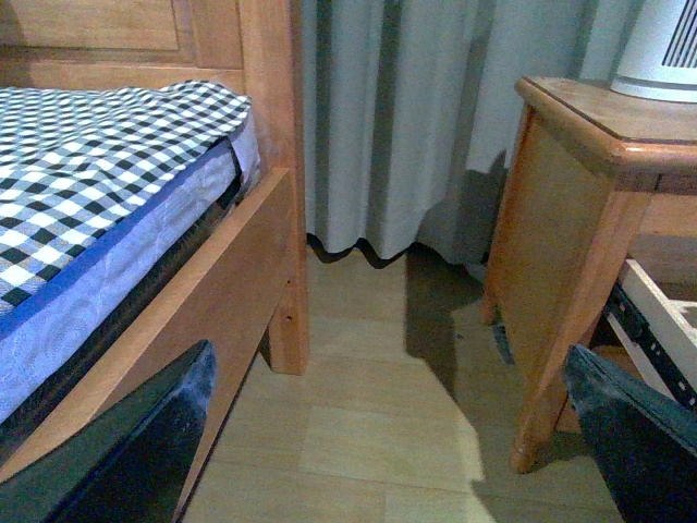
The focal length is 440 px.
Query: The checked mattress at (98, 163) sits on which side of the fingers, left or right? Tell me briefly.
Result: To bring the tool in line with the checked mattress at (98, 163), nudge it left.
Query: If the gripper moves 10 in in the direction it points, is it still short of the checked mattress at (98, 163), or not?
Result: No
